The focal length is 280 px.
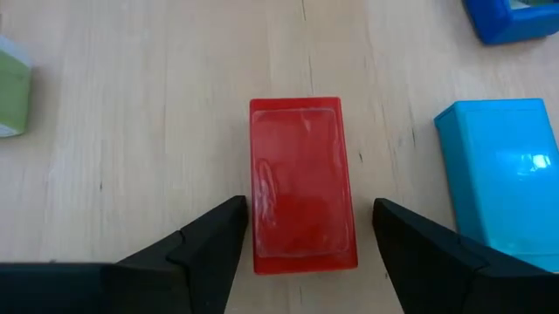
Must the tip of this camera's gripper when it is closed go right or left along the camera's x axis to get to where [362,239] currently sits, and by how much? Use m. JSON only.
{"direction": "right", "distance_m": 0.020}

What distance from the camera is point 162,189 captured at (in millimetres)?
108

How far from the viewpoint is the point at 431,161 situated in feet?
0.36

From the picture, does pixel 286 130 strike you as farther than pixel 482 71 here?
No

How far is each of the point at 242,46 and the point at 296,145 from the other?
5.7cm

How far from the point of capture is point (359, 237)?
10.4cm

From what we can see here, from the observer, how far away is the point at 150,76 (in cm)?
11.9

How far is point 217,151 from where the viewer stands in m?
0.11

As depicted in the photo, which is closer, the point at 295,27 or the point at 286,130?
the point at 286,130

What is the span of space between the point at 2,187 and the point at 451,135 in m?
0.17

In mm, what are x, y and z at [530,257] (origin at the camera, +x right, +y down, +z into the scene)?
(77, 31, 87)

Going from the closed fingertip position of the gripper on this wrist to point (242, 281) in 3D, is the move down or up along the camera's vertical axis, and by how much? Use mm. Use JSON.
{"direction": "down", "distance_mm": 24}

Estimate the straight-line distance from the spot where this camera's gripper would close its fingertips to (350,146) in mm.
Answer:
30

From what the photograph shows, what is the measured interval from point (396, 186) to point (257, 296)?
2.59 inches

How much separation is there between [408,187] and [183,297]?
88mm

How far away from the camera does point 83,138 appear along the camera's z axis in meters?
0.11

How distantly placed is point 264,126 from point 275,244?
0.129ft

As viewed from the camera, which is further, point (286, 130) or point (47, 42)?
point (47, 42)

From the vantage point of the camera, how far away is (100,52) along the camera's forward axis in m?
0.12

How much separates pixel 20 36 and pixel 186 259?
13.7cm

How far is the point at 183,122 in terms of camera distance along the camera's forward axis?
0.12m

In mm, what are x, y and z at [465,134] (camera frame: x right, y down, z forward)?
(65, -9, 100)

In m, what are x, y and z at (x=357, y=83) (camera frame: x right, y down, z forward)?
(0.032, -0.032, 0.119)

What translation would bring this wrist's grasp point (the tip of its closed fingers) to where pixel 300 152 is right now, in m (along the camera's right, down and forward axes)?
(-0.004, -0.022, -0.014)

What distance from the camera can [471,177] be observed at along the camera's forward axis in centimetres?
9.7
